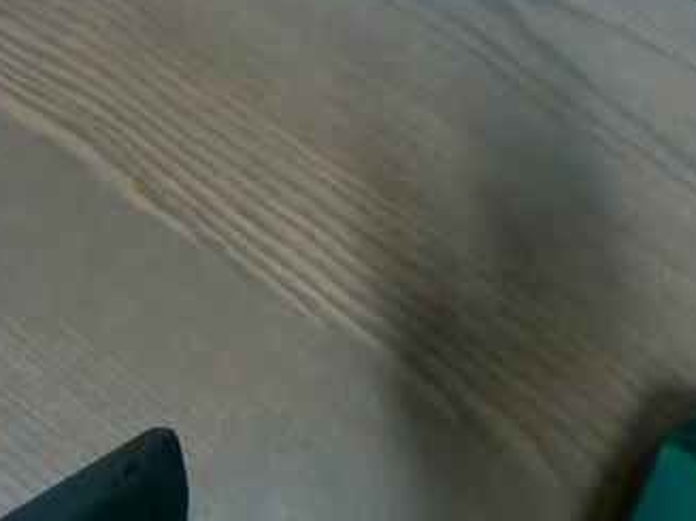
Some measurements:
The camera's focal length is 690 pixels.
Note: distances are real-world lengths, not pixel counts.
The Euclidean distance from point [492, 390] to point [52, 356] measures 21 centimetres.
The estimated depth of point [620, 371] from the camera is 35 centimetres.
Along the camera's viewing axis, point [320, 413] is 34 centimetres out.
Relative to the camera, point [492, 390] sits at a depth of 35 centimetres.
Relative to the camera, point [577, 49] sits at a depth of 43 centimetres.
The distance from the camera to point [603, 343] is 36 centimetres.
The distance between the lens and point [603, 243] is 38 centimetres.
